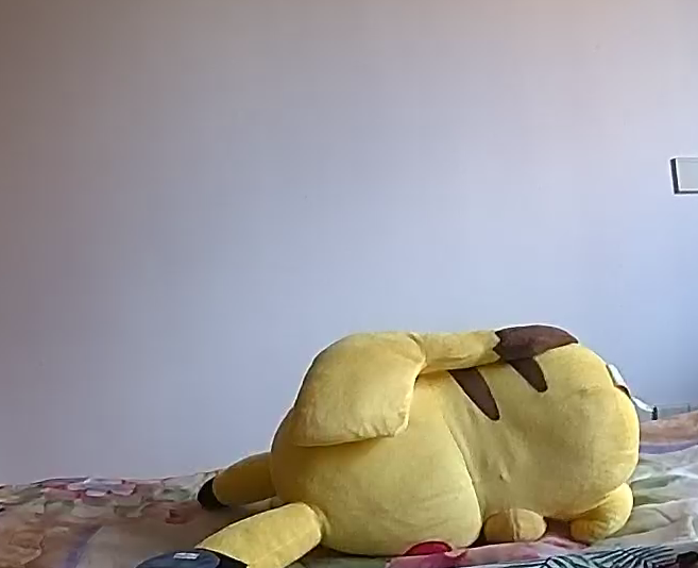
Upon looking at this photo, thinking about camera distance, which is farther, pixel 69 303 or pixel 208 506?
pixel 69 303

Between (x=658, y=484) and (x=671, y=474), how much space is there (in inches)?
1.16

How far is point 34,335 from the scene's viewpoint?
1882 millimetres

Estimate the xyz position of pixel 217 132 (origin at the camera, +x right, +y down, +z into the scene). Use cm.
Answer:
(-30.7, -36.5, 183.1)

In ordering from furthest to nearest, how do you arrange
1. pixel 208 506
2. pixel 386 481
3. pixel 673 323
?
pixel 673 323, pixel 208 506, pixel 386 481

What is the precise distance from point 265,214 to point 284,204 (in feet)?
0.16

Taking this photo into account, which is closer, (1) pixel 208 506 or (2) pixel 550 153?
(1) pixel 208 506

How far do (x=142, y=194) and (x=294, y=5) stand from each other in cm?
56.6

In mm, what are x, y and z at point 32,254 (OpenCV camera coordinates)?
(-784, -105, 1872)

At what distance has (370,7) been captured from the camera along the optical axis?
5.896ft

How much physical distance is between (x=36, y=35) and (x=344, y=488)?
5.277 ft

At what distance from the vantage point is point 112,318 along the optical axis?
1.87 m

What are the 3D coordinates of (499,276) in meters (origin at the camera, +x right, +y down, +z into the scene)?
(0.342, -0.023, 1.799)

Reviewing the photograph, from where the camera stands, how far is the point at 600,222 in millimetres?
1775

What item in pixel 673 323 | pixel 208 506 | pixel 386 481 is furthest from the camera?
pixel 673 323

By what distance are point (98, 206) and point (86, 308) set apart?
0.817 ft

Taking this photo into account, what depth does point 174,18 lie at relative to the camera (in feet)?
5.99

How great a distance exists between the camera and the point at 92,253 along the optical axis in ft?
6.11

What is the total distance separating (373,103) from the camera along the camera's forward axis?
1.80 meters

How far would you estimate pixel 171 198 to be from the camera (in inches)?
72.56

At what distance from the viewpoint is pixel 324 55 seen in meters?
1.81

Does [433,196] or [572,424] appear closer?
[572,424]

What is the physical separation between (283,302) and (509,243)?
535 millimetres
